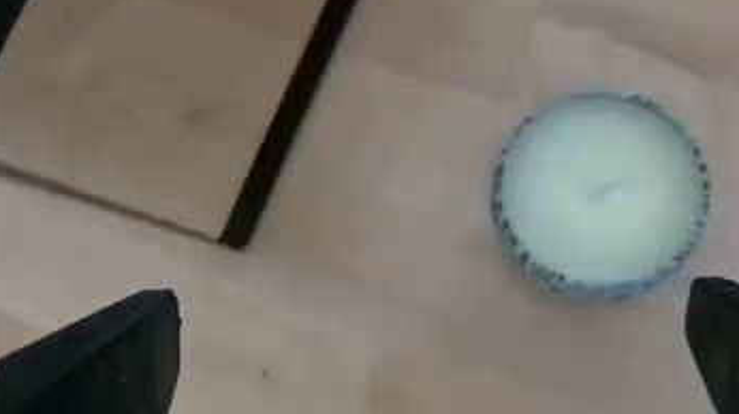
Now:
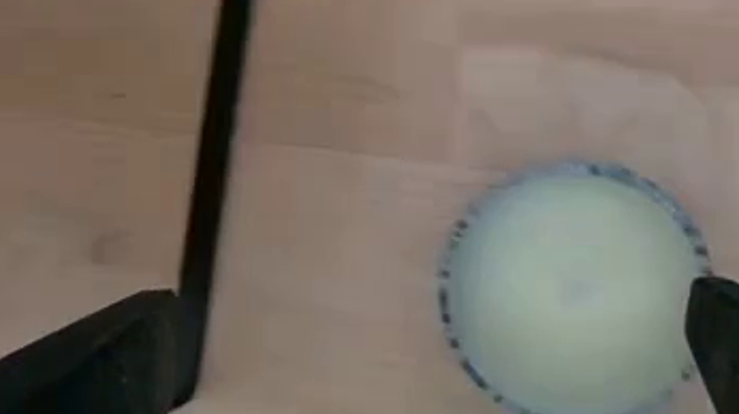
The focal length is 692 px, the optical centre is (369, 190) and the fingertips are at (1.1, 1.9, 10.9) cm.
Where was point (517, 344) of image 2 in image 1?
[547, 225]
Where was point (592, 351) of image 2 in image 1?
[610, 233]
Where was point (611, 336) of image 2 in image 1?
[629, 224]
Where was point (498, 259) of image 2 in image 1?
[549, 152]
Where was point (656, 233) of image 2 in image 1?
[672, 154]
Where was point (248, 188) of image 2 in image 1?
[339, 90]
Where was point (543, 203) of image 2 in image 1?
[591, 117]
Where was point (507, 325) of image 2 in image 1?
[540, 212]
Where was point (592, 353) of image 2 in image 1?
[609, 235]
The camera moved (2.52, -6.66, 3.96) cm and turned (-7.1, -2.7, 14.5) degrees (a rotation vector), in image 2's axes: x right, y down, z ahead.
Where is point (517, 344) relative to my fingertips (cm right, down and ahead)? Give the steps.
Match in image 1: (547, 225)
Lens distortion: small
Without the rotation = (547, 225) rotated by (7.1, 2.7, -14.5) degrees = (575, 89)
Parallax in y = 89 - 344 = -255 px
Pixels from centre = 89 - 190 = -101 px
Depth = (focal length * move down - pixels from centre * move ahead) / parallax = (692 * (-6.66) - (-101) * 3.96) / (-255) = (-4608.72 - (-399.96)) / (-255) = -4208.76 / (-255) = 16.5 cm
Right of the camera = (x - centre x) * depth / focal length = (517 - 369) * 16.5 / 692 = 3.5 cm
Down from the camera = (y - centre y) * depth / focal length = (344 - 190) * 16.5 / 692 = 3.7 cm
Offset = (right, down, depth) - fingertips = (3.5, 3.7, 16.5) - (1.1, 1.9, 10.9) = (2.4, 1.8, 5.6) cm
Would the fingertips close on that exact spot? no
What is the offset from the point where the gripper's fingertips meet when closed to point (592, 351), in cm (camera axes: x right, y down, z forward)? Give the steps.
Match in image 1: (610, 233)
Lens distortion: small
Without the rotation = (610, 233) rotated by (7.1, 2.7, -14.5) degrees = (641, 81)
Parallax in y = 81 - 351 = -270 px
Pixels from centre = 81 - 190 = -109 px
Depth = (focal length * move down - pixels from centre * move ahead) / parallax = (692 * (-6.66) - (-109) * 3.96) / (-270) = (-4608.72 - (-431.64)) / (-270) = -4177.08 / (-270) = 15.5 cm
Right of the camera = (x - centre x) * depth / focal length = (592 - 369) * 15.5 / 692 = 5.0 cm
Down from the camera = (y - centre y) * depth / focal length = (351 - 190) * 15.5 / 692 = 3.6 cm
Offset = (right, down, depth) - fingertips = (5.0, 3.6, 15.5) - (1.1, 1.9, 10.9) = (3.9, 1.7, 4.6) cm
Would the fingertips close on that exact spot? no
